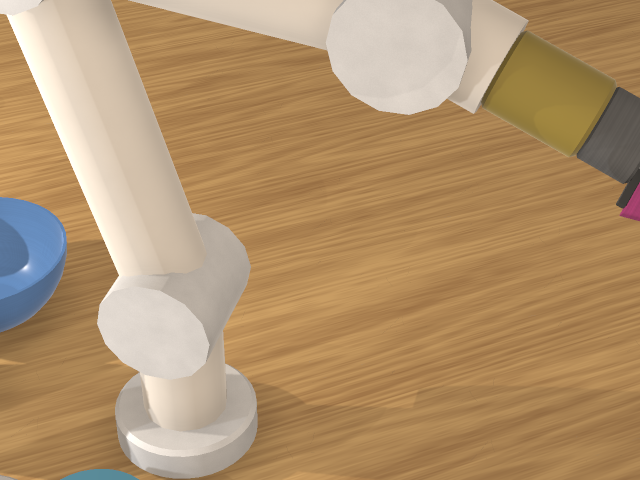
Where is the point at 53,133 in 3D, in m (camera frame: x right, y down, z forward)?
(-0.325, -0.130, 1.518)

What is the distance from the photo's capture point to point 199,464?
1.058 m

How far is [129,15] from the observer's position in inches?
69.69

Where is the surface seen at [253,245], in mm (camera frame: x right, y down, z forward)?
(-72, 6, 1337)

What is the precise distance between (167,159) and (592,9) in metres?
1.014

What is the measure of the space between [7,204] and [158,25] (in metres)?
0.546

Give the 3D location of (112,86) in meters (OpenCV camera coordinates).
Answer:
(-0.149, -0.110, 0.892)

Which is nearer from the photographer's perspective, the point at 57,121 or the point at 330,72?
the point at 57,121

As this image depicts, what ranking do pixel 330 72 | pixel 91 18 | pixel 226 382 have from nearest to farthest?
pixel 91 18 → pixel 226 382 → pixel 330 72

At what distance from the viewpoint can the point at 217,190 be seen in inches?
55.91

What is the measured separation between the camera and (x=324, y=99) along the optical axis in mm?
1583

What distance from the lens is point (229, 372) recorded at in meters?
1.127

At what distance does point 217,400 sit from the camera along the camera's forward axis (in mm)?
1070

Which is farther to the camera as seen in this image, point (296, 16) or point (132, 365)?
point (132, 365)

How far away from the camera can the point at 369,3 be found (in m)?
0.801

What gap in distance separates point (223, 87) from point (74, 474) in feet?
2.273

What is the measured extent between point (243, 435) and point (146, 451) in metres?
0.084

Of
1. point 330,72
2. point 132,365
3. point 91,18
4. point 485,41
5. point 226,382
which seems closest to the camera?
point 485,41

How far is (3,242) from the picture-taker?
129.1 centimetres

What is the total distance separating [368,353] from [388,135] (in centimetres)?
39.6

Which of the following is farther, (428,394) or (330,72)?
(330,72)

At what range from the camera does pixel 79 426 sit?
112.1 cm

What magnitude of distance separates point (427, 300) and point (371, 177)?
0.228 meters
